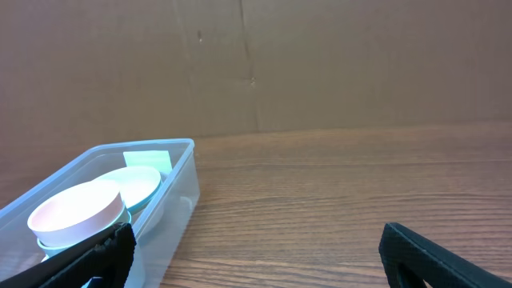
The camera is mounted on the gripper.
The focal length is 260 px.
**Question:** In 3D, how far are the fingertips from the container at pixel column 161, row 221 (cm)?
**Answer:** 22.8

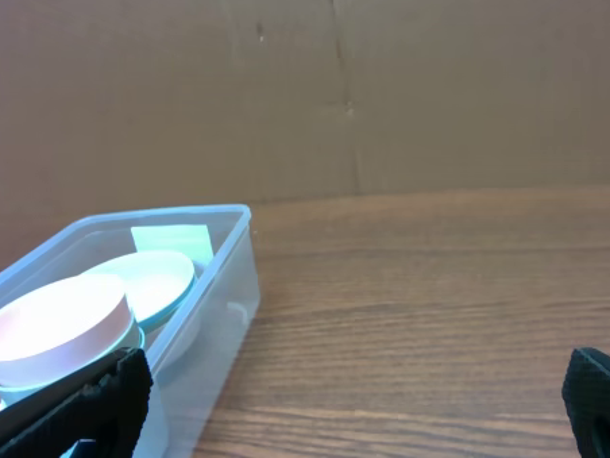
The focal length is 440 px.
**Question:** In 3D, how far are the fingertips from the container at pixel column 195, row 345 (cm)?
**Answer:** 22.7

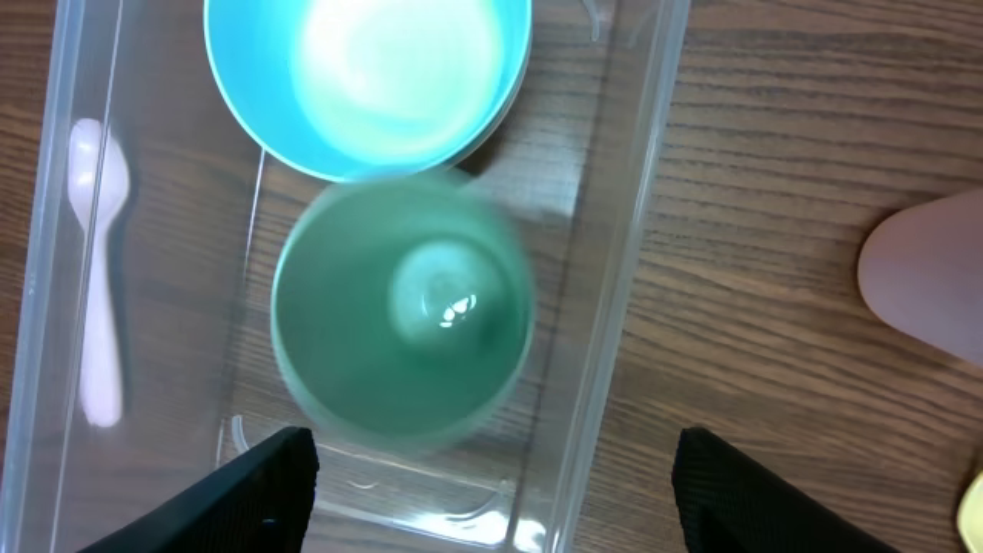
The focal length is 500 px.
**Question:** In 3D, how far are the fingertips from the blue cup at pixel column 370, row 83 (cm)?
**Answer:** 18.3

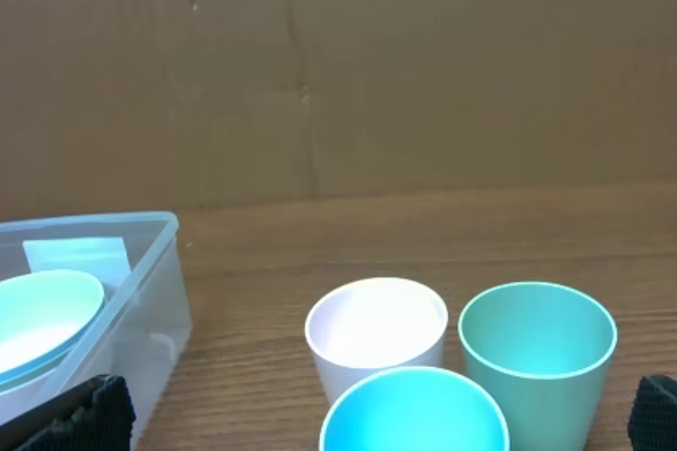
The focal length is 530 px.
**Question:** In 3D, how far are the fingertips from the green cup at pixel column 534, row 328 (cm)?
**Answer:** 23.3

